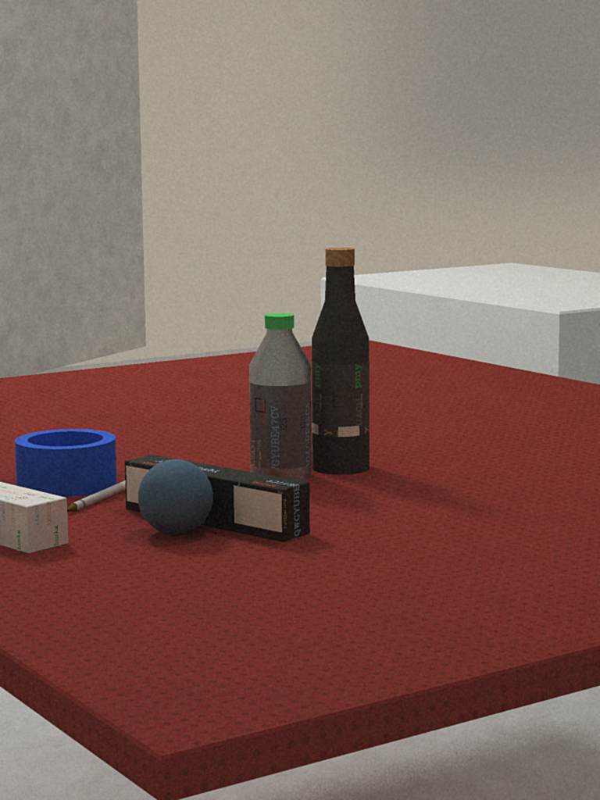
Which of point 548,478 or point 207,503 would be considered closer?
point 207,503

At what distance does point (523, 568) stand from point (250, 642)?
28.5 cm

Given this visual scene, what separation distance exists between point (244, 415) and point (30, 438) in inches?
16.57

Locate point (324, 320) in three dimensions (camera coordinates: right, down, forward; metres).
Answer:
(0.025, -0.081, 1.671)

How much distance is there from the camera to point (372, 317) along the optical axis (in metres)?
3.257

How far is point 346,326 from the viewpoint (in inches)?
65.51

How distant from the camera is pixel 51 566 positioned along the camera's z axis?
1.355 m

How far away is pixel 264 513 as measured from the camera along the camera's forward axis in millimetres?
1434

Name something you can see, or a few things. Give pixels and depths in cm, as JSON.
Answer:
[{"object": "bottle", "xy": [280, 403], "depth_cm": 163.3}]

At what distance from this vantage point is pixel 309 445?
1.662 m

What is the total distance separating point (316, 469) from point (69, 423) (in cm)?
40.6

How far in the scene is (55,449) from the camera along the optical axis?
1591 mm

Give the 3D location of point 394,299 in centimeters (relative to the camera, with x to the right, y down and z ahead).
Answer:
(18.6, -19.6, 318.7)

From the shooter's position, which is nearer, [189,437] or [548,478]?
[548,478]

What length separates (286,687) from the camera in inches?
42.04

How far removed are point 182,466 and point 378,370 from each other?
0.941 meters

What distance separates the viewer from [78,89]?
20.838 ft

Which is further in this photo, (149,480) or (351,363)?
(351,363)
